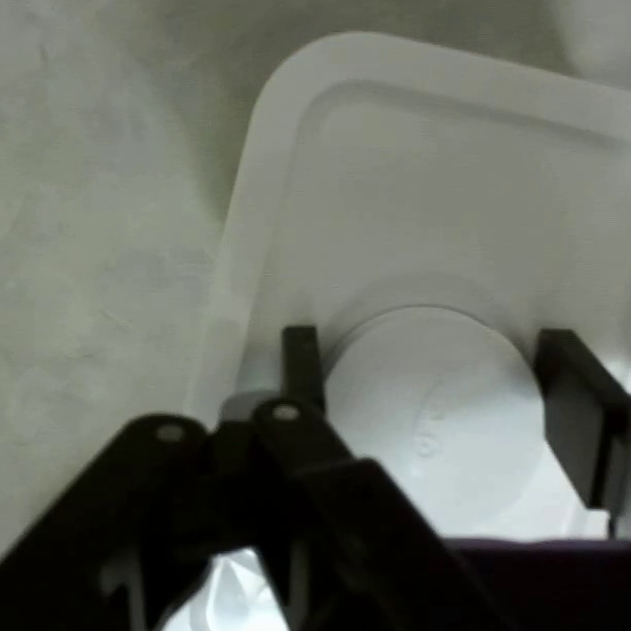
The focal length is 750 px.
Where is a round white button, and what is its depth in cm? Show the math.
Pixel: (436, 409)
Edge pixels: (361, 330), (528, 486)
Size in the image = sqrt((528 - 361)^2 + (486 - 330)^2) = 229 px
Physical size: about 5.1 cm
Distance from the camera = focal length * physical size / size in the image = 750 * 5.1 / 229 = 16.7 cm
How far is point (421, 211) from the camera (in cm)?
17.5
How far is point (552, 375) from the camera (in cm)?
15.8
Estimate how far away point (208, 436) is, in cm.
11.9
